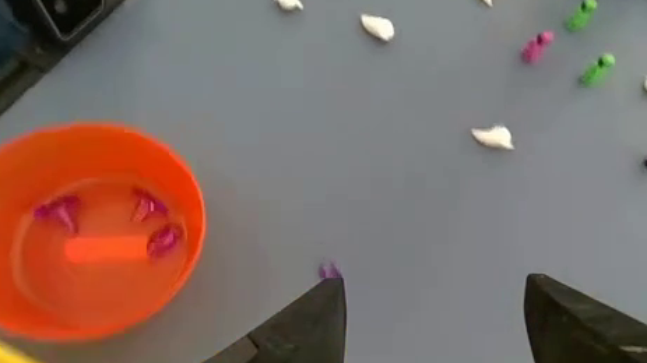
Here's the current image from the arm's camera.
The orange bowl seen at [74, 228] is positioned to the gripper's left.
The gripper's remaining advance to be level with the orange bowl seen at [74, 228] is 152 millimeters.
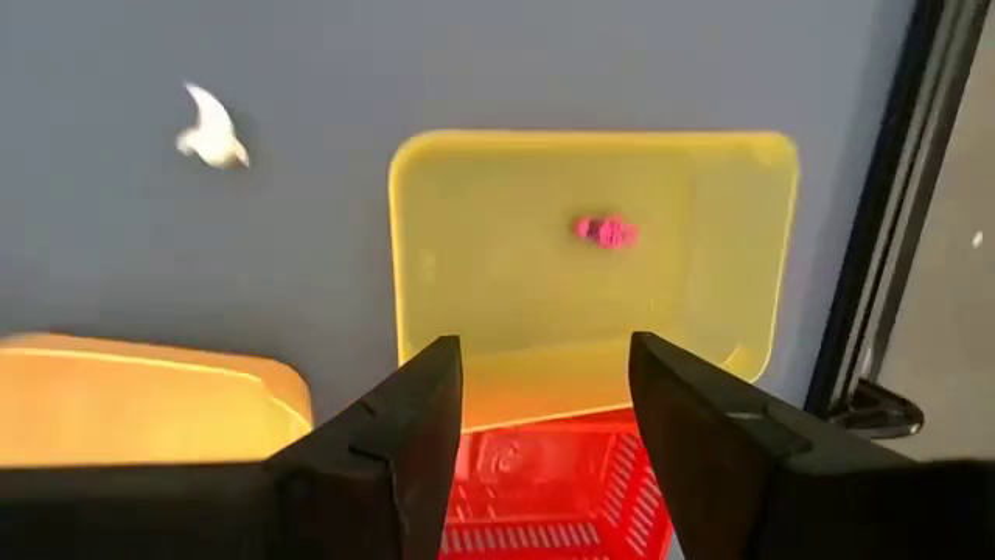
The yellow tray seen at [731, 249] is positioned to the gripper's right.
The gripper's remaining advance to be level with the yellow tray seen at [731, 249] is 161 millimeters.
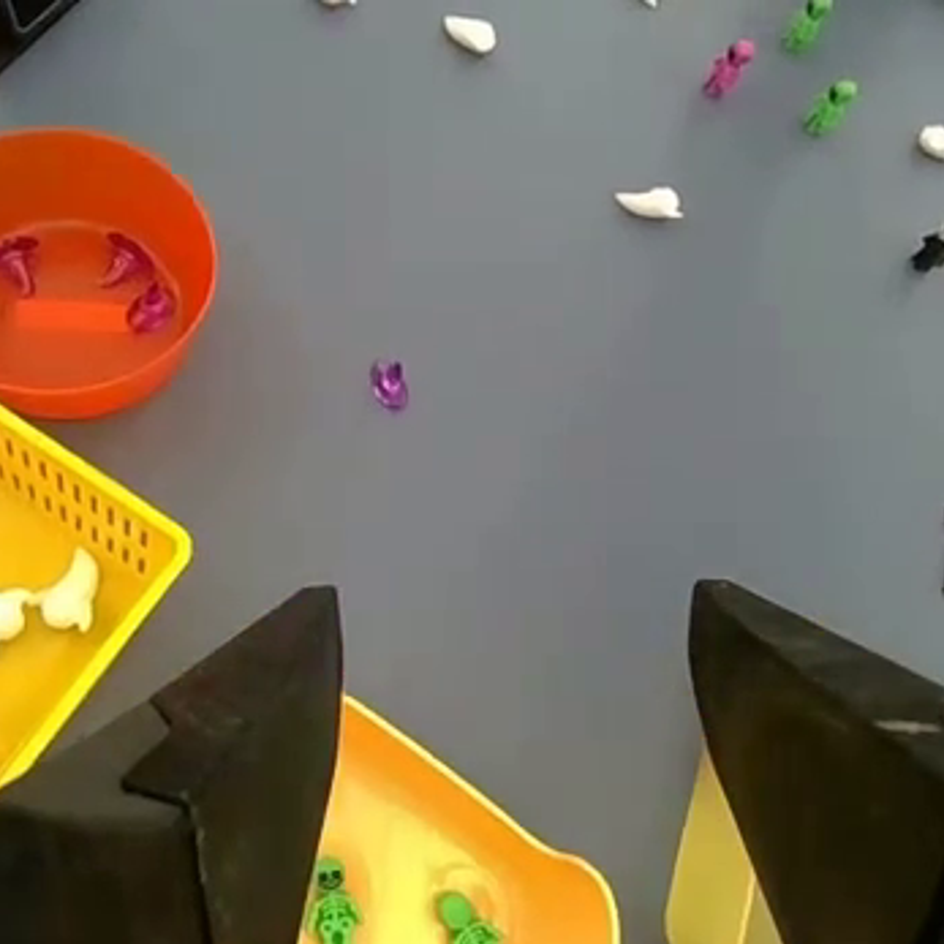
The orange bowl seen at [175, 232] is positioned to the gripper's left.
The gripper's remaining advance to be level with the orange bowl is 285 millimeters.
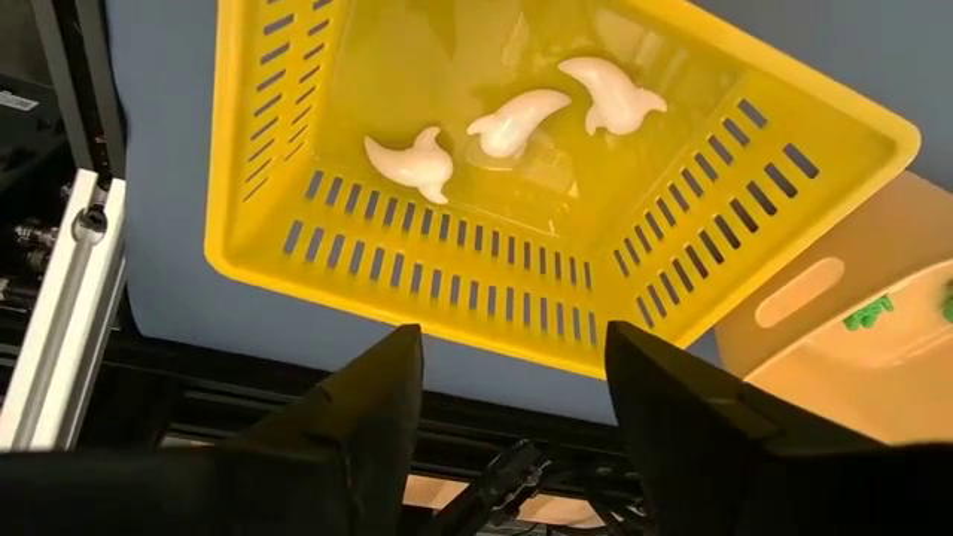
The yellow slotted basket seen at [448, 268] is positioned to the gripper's left.
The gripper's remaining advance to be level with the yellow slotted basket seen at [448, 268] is 65 millimeters.
